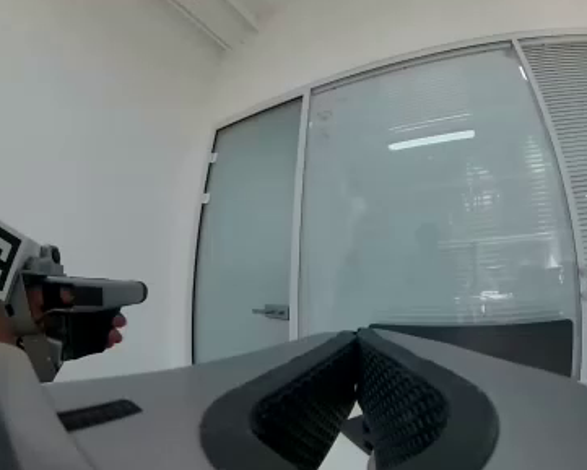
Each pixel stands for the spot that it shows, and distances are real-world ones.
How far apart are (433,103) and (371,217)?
26.09 inches

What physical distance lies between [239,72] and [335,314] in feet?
7.135

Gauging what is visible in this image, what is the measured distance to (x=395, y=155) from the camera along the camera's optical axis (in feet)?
3.472

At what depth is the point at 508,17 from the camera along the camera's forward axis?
2.337 feet

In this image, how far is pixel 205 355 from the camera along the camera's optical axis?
5.584 feet

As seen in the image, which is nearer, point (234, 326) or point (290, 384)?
point (290, 384)

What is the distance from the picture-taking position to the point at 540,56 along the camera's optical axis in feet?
2.045

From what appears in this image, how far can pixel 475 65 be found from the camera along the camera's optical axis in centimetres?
84.4

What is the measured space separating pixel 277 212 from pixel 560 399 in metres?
1.458

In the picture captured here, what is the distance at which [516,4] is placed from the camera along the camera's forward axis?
67.2 centimetres

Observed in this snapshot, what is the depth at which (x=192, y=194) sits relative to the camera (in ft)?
6.531

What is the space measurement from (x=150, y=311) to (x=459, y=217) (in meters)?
2.031

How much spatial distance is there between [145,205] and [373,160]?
1.631 meters

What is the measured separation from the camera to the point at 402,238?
992mm

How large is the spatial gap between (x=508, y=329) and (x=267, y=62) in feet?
7.790

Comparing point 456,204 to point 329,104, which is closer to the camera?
point 456,204

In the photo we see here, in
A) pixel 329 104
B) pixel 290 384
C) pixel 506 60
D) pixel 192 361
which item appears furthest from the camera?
pixel 192 361

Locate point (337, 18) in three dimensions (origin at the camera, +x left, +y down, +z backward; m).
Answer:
(-0.238, -1.645, -1.456)

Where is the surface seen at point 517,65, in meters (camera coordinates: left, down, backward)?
(-1.055, -0.839, -0.704)

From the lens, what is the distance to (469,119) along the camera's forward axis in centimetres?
85.4

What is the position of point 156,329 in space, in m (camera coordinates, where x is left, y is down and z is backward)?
(1.017, 0.687, -1.756)

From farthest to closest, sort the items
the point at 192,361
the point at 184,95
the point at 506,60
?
the point at 184,95, the point at 192,361, the point at 506,60

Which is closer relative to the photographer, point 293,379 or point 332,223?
point 293,379
